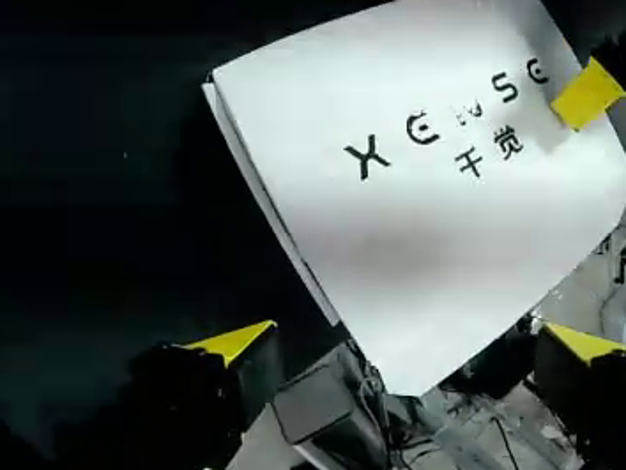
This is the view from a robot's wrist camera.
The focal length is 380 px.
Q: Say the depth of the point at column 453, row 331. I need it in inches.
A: 6.0 in
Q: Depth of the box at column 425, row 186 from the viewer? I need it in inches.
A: 5.8 in
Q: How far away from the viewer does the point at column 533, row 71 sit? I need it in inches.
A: 6.1 in
